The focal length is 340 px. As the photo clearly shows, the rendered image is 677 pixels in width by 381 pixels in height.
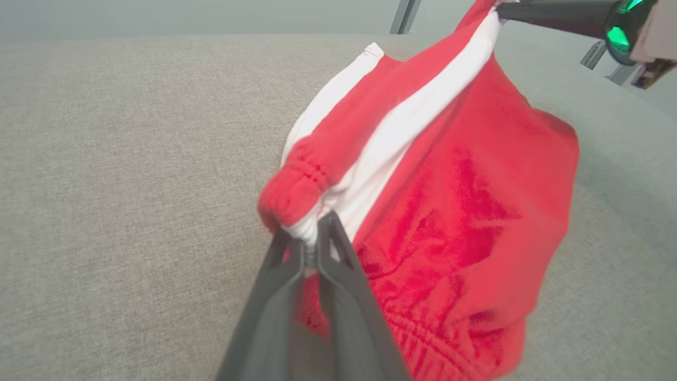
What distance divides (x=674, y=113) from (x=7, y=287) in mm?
1559

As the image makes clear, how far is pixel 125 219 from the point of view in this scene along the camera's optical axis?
0.156 metres

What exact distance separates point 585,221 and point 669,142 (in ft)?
0.919

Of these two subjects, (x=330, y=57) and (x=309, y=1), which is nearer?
(x=330, y=57)

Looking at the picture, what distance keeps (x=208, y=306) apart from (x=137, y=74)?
0.659 feet

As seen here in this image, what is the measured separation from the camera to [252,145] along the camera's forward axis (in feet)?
0.703

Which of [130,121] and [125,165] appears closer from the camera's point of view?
[125,165]

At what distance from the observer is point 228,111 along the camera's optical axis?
23.4 centimetres

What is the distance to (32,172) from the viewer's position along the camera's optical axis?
161 mm

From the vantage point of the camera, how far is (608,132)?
37.1cm

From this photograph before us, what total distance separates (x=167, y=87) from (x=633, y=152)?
1.456ft

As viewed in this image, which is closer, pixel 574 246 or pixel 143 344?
pixel 143 344

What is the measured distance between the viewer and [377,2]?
0.727 m

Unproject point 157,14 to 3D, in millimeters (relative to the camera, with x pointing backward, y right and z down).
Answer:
(-541, -302, -295)

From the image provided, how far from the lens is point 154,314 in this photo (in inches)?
5.19

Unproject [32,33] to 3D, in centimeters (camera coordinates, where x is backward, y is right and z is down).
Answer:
(-47.4, -46.8, -24.2)

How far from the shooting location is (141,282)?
0.455 feet
